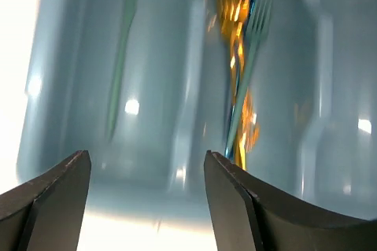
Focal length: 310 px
how much do we shift the wrist sideways to center the fingers on the teal tray at (52, 83)
(in cm) No need to be exact. Just the number. Positive means right.
-8

What is the forward (approach-axis) distance from the jaw tips to the teal tray at (52, 83) (cm)? No need to be exact. Just the number.
10

